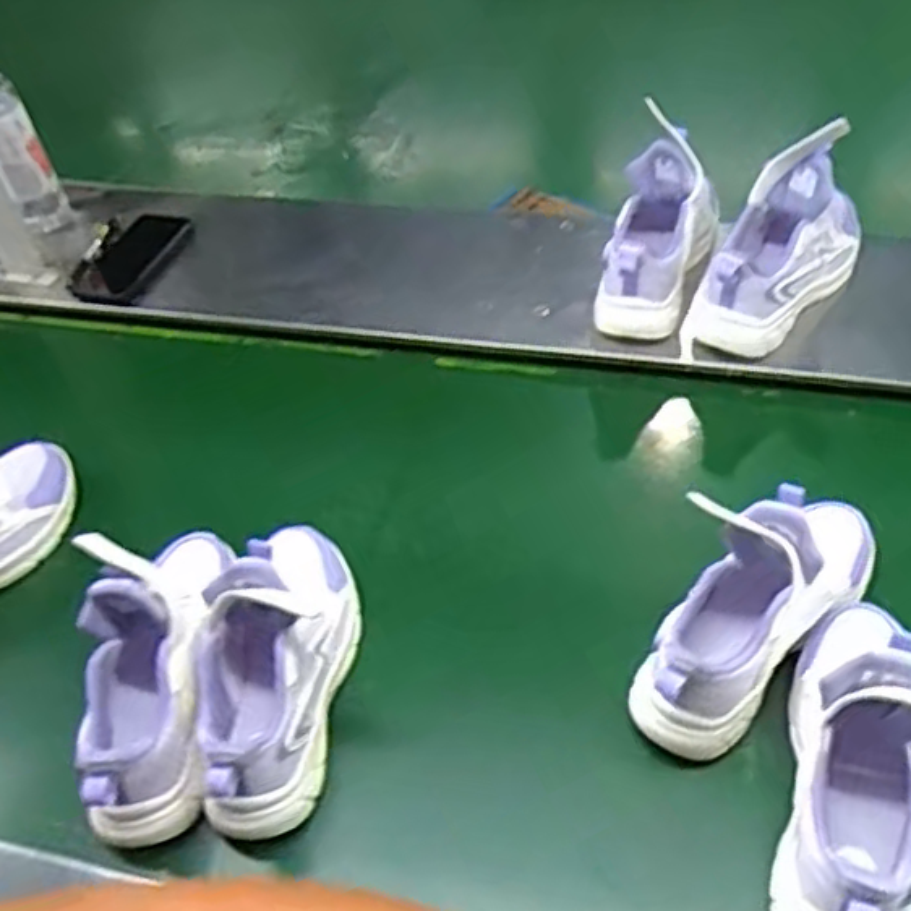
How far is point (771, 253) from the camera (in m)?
0.867
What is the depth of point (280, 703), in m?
0.649
